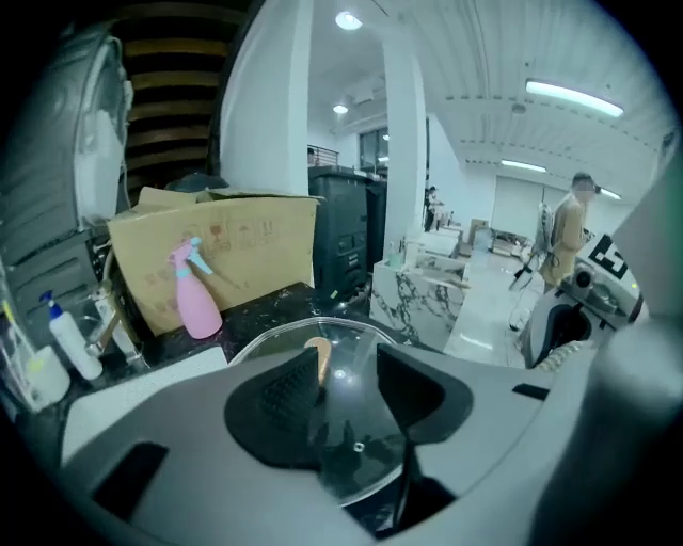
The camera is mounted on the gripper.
- distance from the surface at x=394, y=239 to the surface at x=347, y=211 (inches): 18.7
- the surface at x=487, y=247 to the surface at x=208, y=271 straight line (inches): 244.7
- depth reading for the surface at x=208, y=271 (inches): 10.6
- estimated 3D distance, the surface at x=234, y=161 to the surface at x=210, y=366 (inches): 62.3
- nearer the camera, the surface at x=210, y=366 or the surface at x=234, y=161: surface at x=210, y=366
- the surface at x=347, y=211 depth (from camera) (inches): 41.4
- the surface at x=487, y=247 camera distance (inches): 161.1
- sensor-to-surface at x=350, y=240 distance (inches): 44.7
